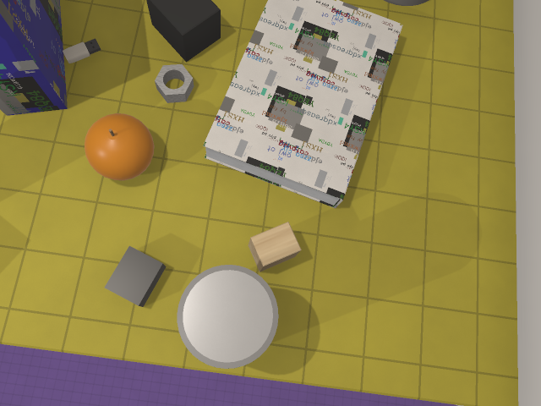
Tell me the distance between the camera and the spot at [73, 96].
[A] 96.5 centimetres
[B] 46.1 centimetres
[B] 46.1 centimetres
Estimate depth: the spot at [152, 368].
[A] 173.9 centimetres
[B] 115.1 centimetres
[B] 115.1 centimetres
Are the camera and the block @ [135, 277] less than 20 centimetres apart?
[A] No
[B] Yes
[A] No
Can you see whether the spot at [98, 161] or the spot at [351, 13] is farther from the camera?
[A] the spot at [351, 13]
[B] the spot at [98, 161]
[A] the spot at [351, 13]
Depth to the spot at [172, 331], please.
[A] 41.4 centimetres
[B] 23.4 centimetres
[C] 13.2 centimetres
[A] 41.4 centimetres
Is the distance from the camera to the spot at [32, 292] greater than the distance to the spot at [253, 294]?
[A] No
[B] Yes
[B] Yes
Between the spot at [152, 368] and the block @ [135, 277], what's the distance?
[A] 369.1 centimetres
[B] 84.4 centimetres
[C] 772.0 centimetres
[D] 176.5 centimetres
[B] 84.4 centimetres
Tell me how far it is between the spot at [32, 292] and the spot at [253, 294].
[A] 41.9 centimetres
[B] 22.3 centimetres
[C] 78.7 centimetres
[B] 22.3 centimetres
